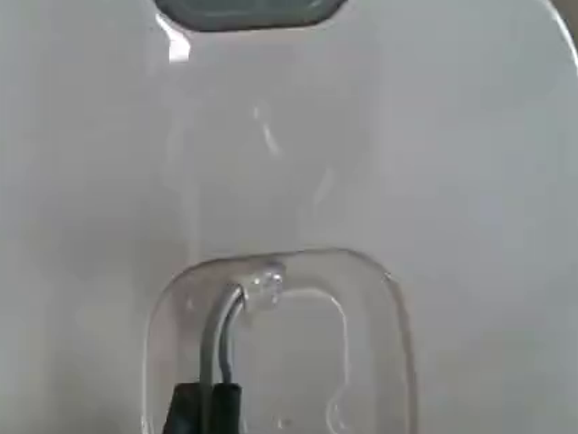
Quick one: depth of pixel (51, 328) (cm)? 17.9 centimeters from the camera.
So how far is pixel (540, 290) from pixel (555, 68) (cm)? Roughly 8.0 centimeters.
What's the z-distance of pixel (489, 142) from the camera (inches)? Somewhere near 7.9 inches.
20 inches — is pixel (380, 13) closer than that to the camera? yes
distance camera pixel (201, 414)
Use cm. Pixel (201, 414) sits about 12.8 centimeters away.
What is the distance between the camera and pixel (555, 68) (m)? 0.198 meters from the camera.
